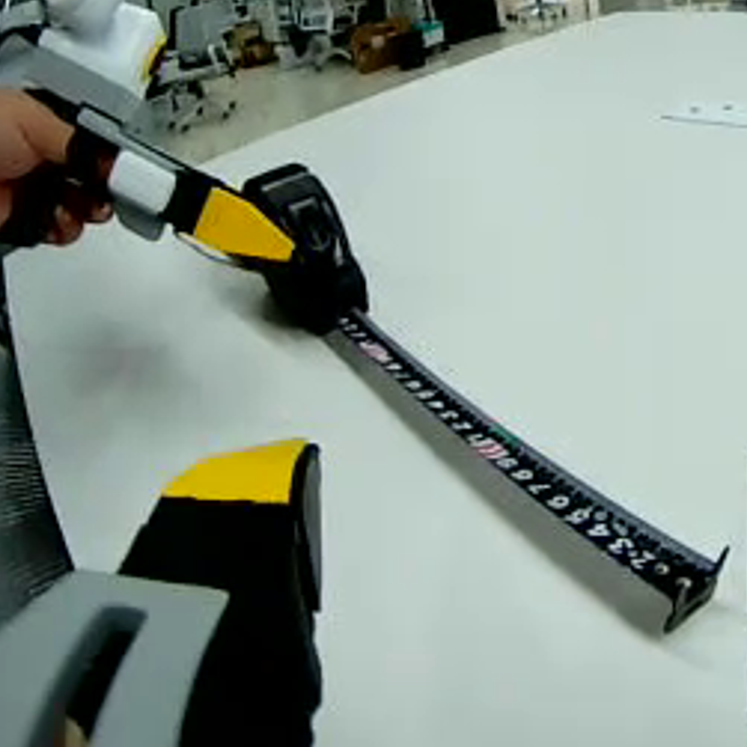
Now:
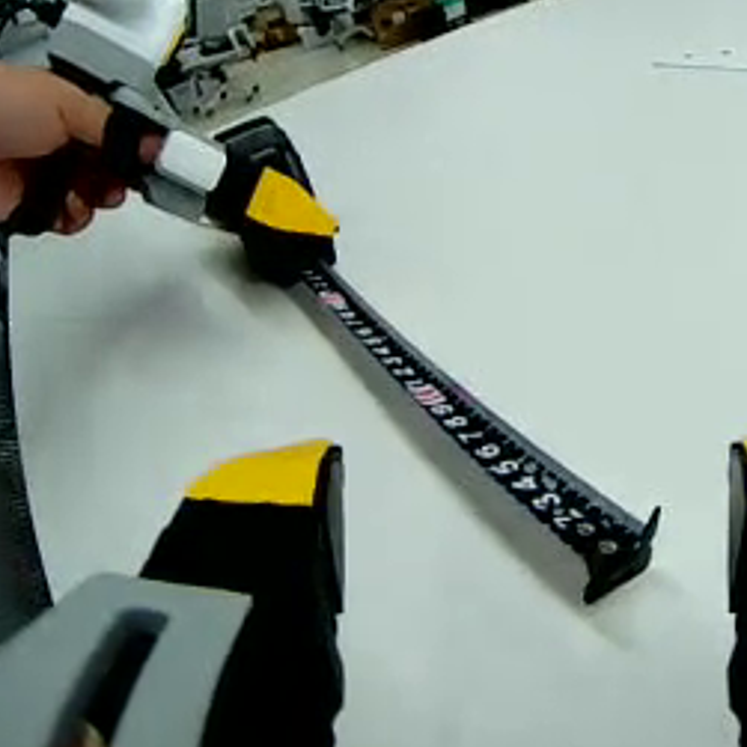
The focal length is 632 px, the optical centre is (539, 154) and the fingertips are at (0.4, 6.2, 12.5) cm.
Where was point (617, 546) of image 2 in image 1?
[690, 582]
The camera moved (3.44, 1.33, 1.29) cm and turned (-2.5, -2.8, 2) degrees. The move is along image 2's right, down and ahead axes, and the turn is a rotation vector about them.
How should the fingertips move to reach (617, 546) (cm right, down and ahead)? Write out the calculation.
In image 1: (690, 582)
Lens distortion: too large to triangulate
Depth by eye ~ 14.1 cm
Right of the camera ~ 2.0 cm
Down from the camera ~ 10.2 cm
Offset = (right, down, depth) - fingertips = (2.0, 10.2, 14.1) - (0.4, 6.2, 12.5) = (1.6, 4.0, 1.6) cm
Between the fingers? no
